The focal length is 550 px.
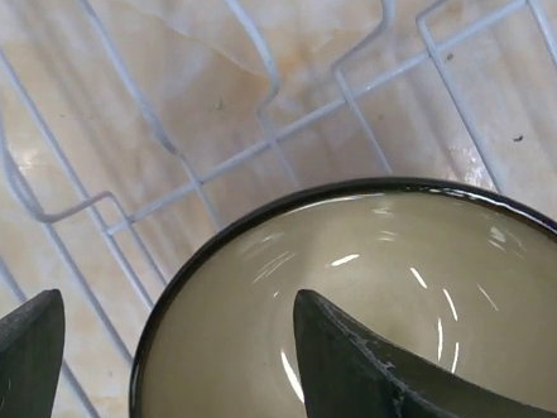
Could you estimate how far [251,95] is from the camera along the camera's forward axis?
21.5cm

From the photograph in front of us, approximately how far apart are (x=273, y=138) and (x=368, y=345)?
12.7 centimetres

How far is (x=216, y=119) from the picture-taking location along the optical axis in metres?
0.217

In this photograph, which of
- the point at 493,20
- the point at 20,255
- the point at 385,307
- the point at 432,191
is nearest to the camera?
the point at 432,191

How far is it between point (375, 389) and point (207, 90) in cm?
15.3

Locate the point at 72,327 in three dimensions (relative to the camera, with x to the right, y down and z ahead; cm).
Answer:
(-9.4, 5.4, 23.7)

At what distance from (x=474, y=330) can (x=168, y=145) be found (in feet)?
0.425

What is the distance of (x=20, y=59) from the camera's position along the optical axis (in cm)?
21.3

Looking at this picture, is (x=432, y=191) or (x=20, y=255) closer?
(x=432, y=191)

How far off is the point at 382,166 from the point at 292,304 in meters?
0.087

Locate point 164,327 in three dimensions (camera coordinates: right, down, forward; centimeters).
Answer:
(-2.9, 3.0, 13.6)

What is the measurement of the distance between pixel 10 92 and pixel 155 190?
0.074 metres

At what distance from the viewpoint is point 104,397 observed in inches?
9.60

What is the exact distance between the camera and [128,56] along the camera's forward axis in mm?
212

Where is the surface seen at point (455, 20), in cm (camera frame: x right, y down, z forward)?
(6.2, -6.7, 20.9)

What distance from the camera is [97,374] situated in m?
0.242

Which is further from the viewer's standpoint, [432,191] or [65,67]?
[65,67]

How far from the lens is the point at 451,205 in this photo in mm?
139

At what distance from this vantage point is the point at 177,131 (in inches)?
8.60

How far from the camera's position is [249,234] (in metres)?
0.135

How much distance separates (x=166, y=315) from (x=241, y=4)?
0.420ft

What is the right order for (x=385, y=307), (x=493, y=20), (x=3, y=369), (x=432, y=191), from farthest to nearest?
(x=493, y=20) > (x=385, y=307) > (x=432, y=191) > (x=3, y=369)

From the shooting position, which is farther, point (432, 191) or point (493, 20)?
point (493, 20)
